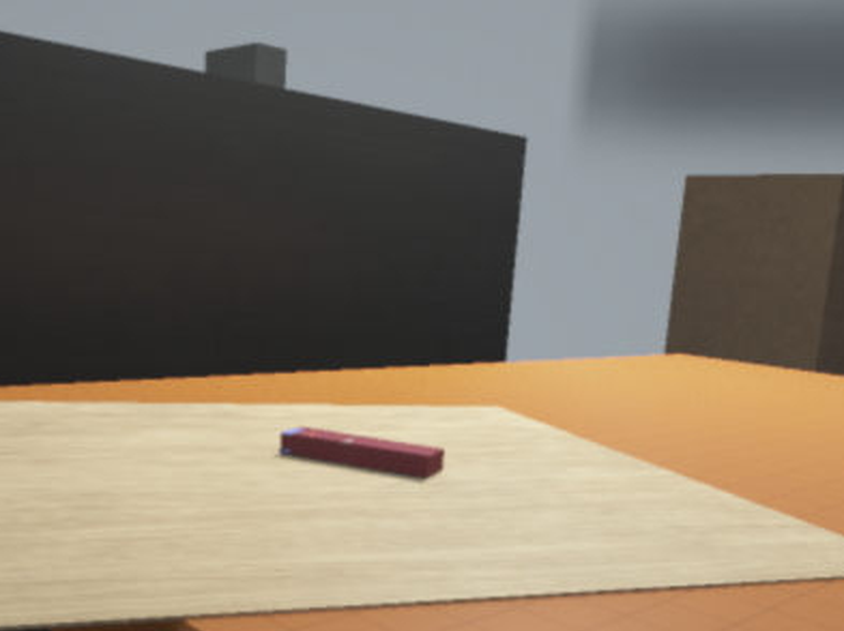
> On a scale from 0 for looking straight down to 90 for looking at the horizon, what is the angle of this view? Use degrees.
Around 86 degrees
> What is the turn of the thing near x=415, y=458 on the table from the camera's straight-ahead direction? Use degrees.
Around 69 degrees
